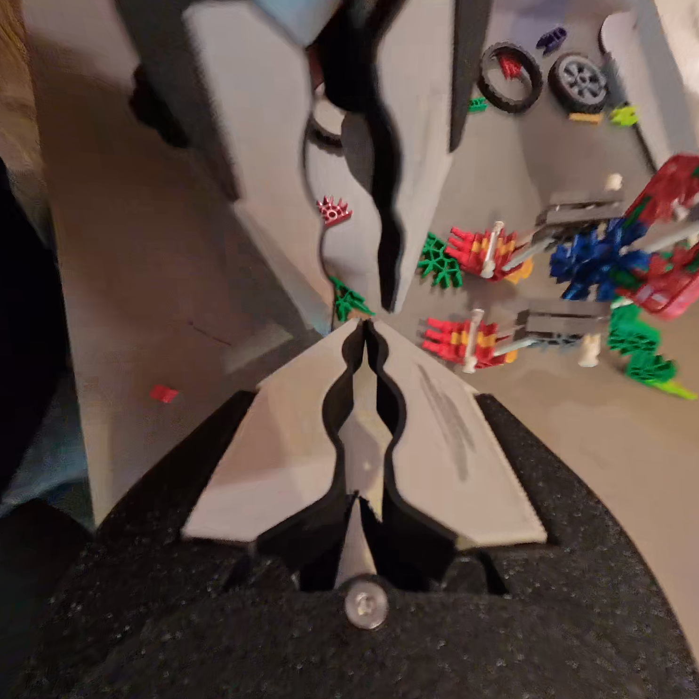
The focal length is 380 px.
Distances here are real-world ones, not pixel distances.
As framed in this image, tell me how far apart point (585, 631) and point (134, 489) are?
3.04 inches

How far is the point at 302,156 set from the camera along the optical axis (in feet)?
0.360

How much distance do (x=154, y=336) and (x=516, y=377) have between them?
186mm

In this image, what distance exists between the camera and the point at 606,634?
0.049 meters

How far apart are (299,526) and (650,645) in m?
0.053

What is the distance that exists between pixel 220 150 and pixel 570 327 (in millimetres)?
133

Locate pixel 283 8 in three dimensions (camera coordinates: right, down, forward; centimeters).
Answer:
(-1.8, -9.3, 10.9)

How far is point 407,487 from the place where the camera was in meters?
0.071

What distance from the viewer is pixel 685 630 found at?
0.633 feet

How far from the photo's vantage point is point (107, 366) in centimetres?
17.2

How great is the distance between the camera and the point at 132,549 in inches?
2.45

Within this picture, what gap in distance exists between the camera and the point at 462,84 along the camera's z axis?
0.385 ft

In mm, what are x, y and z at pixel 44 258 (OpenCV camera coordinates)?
(-170, -50, 224)

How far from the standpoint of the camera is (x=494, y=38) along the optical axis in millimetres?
262

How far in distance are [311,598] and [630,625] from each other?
0.045 meters

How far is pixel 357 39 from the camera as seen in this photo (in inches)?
4.36

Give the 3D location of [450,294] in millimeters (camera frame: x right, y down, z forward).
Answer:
(58, -30, 212)

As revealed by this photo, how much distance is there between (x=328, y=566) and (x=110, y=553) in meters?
0.128
